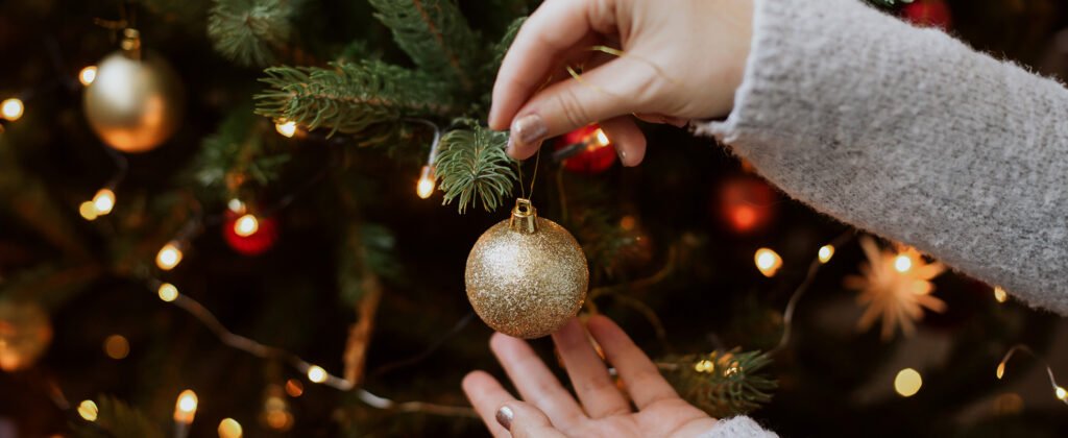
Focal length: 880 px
grip width for the red glitter ornament located at (590,151): 0.031 meters.
grip width for the gold bauble located at (527,274): 0.054 meters.
